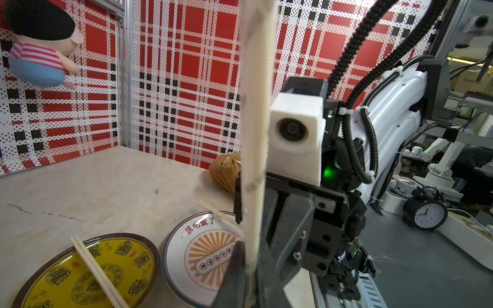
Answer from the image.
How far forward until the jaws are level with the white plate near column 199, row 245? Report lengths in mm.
Still 160mm.

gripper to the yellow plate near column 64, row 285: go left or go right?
It's left for the yellow plate near column 64, row 285.

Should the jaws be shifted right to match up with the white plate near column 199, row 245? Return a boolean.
false

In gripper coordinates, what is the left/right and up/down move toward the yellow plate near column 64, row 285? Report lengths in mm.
It's 250mm left and 168mm down in the gripper's frame.

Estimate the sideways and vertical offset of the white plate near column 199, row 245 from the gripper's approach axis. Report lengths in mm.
The in-plane displacement from the gripper axis to the white plate near column 199, row 245 amounts to 96mm left and 213mm down.

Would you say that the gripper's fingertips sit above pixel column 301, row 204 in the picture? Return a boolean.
False.

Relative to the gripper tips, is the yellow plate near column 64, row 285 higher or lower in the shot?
The yellow plate near column 64, row 285 is lower in the shot.

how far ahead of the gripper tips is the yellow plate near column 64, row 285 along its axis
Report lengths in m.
About 0.071m.

